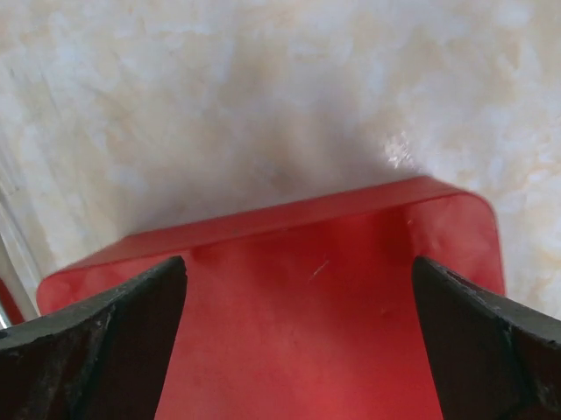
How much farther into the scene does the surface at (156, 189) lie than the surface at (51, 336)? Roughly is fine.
15 cm

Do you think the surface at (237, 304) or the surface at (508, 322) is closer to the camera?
The surface at (508, 322)

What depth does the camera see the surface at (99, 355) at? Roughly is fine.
9 cm

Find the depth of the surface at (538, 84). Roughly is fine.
19 cm

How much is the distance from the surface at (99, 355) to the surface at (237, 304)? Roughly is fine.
8 cm

